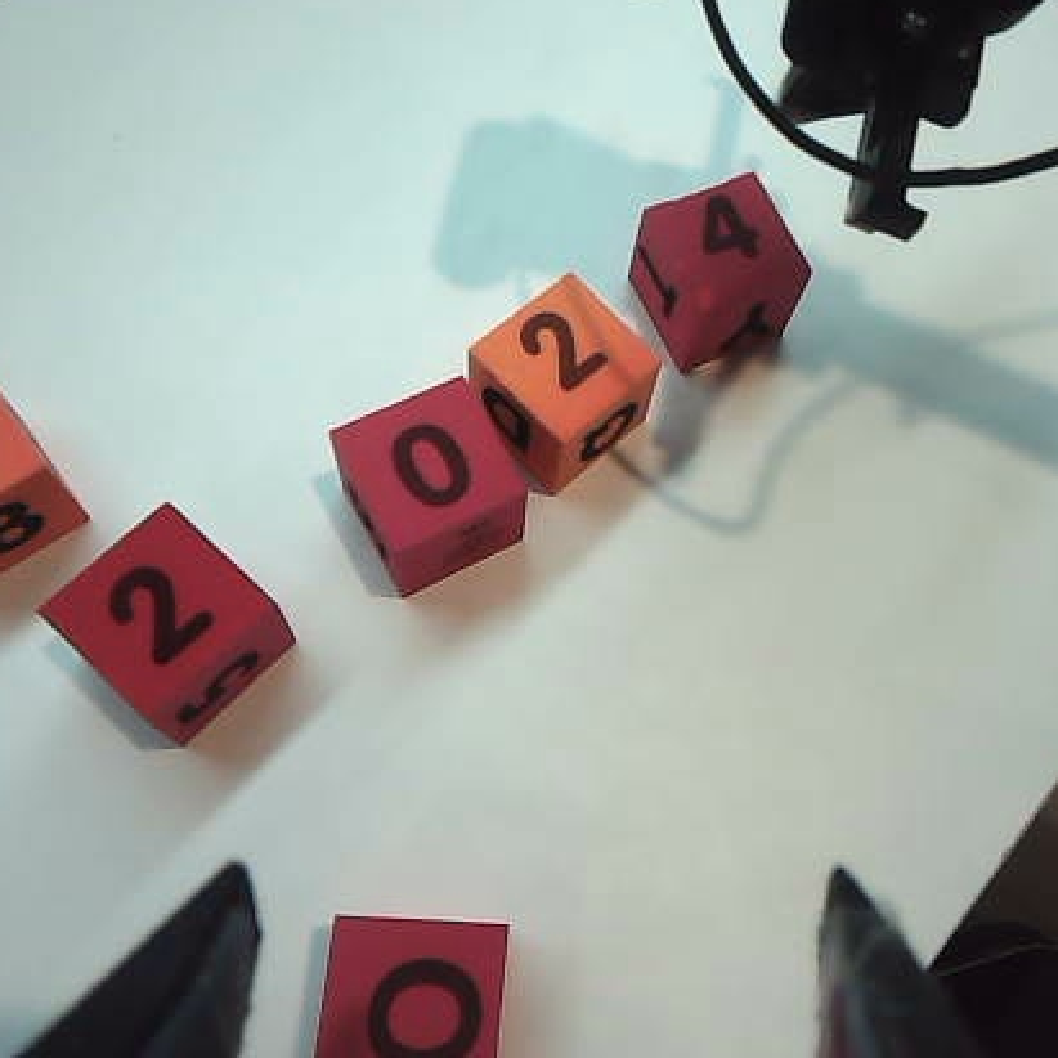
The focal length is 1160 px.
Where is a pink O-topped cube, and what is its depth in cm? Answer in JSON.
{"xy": [418, 994], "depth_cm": 33.3}
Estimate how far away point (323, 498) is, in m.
0.441
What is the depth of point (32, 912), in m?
0.372
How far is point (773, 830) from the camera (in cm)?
41.4
